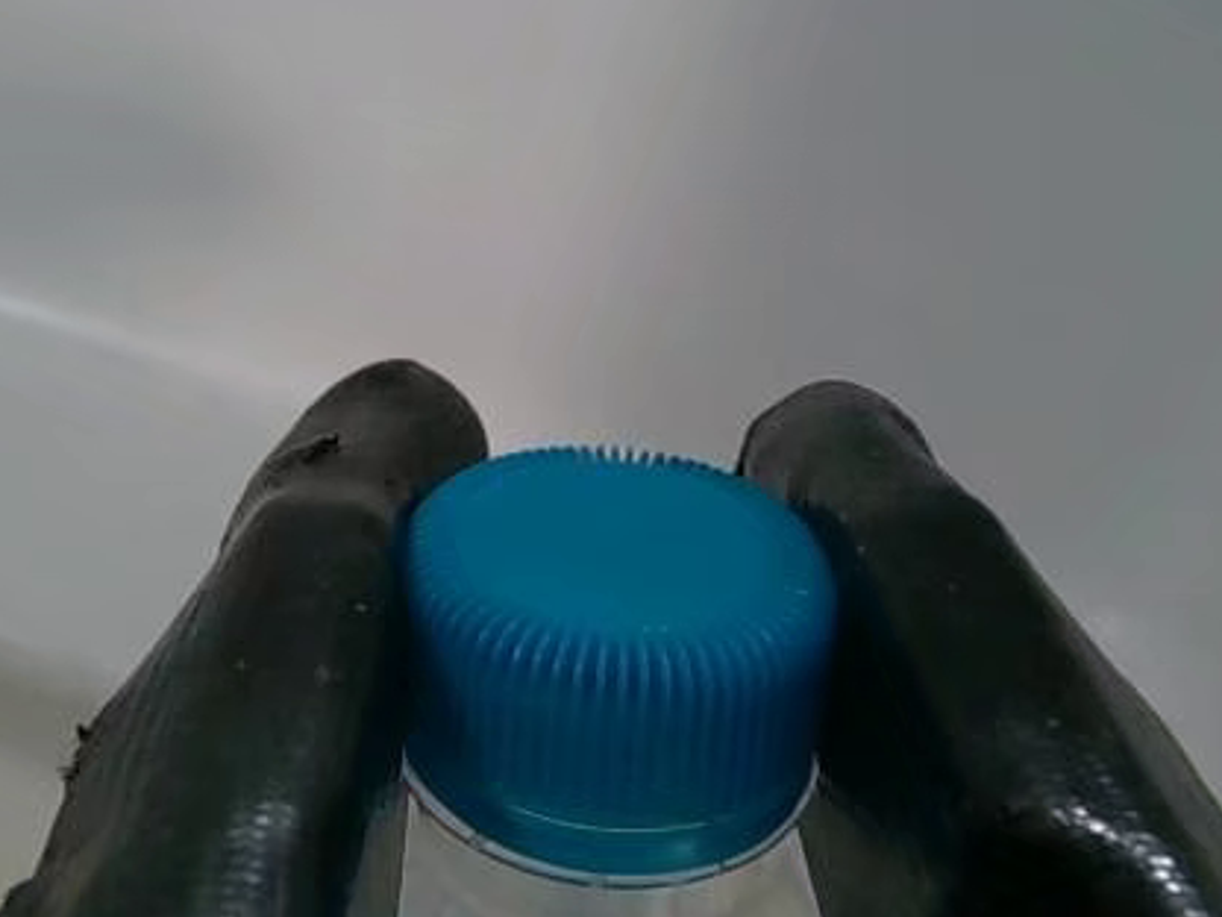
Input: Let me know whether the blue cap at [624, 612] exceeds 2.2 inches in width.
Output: no
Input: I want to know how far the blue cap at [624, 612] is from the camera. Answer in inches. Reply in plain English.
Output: That's 3 inches.
